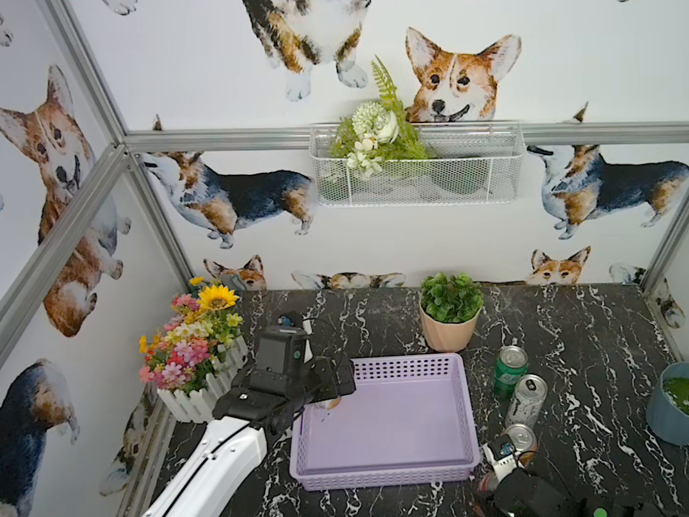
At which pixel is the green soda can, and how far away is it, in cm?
(511, 363), 96.2 cm
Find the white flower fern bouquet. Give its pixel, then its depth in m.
(377, 132), 0.793 m
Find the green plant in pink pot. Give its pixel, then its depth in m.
(450, 305), 1.019 m
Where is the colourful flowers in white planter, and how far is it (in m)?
(199, 344), 0.901 m
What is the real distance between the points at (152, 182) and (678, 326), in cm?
125.9
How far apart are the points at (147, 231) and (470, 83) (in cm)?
75.1
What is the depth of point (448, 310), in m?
1.019
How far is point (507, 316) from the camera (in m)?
1.187
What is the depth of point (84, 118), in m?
0.851
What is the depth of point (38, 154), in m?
0.734
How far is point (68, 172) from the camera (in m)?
0.800
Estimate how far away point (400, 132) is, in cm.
79.7
